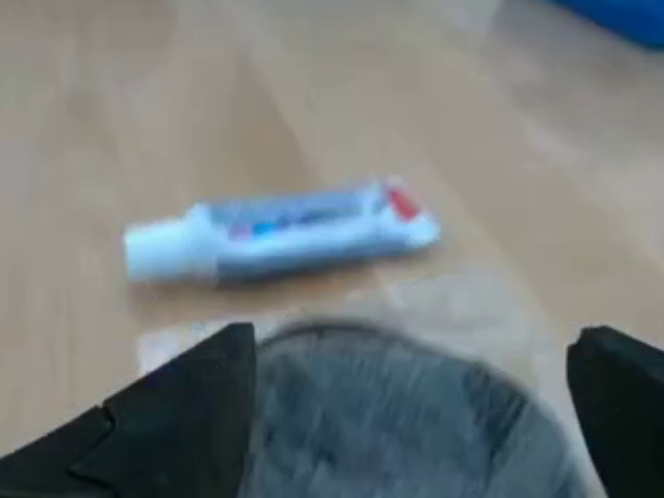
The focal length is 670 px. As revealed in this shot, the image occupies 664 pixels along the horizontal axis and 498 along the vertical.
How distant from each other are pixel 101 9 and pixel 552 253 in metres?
0.30

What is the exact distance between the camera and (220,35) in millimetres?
361

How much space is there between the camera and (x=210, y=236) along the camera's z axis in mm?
206

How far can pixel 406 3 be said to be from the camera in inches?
15.97

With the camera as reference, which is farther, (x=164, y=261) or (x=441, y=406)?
(x=164, y=261)

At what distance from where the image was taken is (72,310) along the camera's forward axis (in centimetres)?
20.7

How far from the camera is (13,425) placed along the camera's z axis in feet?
0.57

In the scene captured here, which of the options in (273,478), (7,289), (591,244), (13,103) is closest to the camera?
(273,478)

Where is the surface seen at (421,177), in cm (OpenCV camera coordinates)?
(3.6, -2.9, 26.5)

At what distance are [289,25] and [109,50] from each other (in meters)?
0.10

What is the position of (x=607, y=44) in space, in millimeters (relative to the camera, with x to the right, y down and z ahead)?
(155, -115, 370)

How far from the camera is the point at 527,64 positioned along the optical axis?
346 mm

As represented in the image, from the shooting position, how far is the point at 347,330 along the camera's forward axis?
0.19 meters

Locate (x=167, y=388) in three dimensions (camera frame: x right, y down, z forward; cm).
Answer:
(-2.0, 1.7, 8.1)

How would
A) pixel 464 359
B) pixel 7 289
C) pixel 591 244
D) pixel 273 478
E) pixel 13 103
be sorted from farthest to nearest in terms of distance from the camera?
pixel 13 103
pixel 591 244
pixel 7 289
pixel 464 359
pixel 273 478

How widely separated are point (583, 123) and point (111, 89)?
0.22 metres

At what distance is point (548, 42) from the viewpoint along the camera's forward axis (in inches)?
14.54

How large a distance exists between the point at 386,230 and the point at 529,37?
210 millimetres

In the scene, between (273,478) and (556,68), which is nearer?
(273,478)

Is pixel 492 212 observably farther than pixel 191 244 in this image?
Yes

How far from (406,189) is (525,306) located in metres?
0.07

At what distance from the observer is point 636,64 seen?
0.35 meters

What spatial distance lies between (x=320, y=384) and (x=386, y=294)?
0.157 ft
